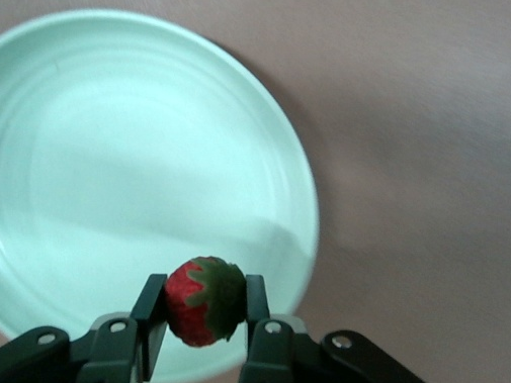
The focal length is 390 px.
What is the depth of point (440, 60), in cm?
18.3
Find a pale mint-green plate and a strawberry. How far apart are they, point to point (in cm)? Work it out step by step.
Pale mint-green plate: at (106, 171), depth ≈ 21.1 cm
Strawberry: at (204, 301), depth ≈ 13.8 cm
Offset across the image ≈ 7.3 cm
Depth offset = 21.1 − 13.8 = 7.3 cm
Distance = √(offset across the image² + depth offset²) = √(7.3² + 7.3²) = 10.3 cm
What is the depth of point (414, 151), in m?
0.196
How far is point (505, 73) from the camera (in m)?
0.182
